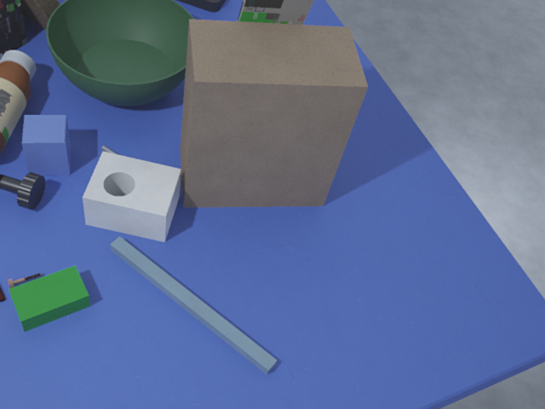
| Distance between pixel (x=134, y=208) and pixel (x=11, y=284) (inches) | 4 |
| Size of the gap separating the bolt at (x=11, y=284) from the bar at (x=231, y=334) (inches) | 2 |
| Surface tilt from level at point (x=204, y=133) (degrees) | 90 |
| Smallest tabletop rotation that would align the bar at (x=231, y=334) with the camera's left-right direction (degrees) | 37 |
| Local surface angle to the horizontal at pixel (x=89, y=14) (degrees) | 67 |
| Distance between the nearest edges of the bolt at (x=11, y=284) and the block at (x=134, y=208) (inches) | 2 |
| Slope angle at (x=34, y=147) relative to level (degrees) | 90 |
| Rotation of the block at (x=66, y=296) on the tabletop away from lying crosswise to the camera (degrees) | 30 |
